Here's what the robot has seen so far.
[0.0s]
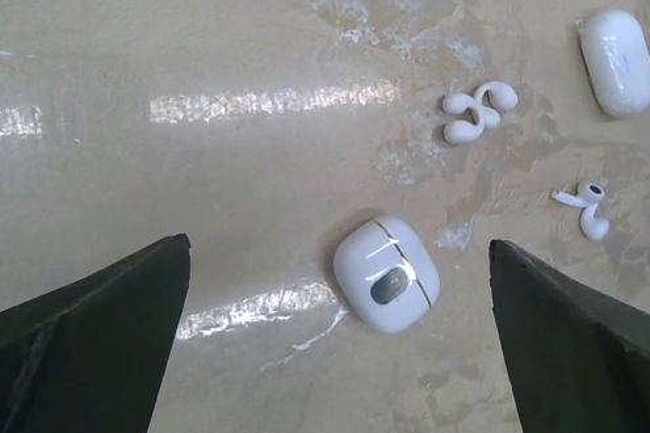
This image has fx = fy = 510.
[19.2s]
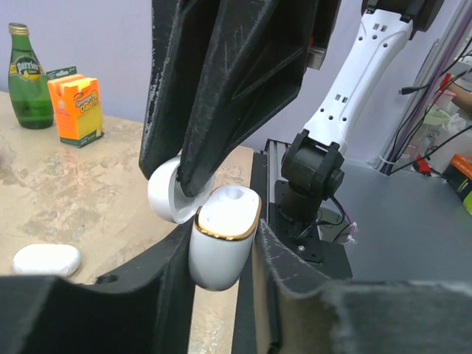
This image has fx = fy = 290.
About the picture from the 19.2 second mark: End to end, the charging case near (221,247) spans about 0.044 meters.
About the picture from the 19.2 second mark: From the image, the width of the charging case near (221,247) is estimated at 0.023 meters.
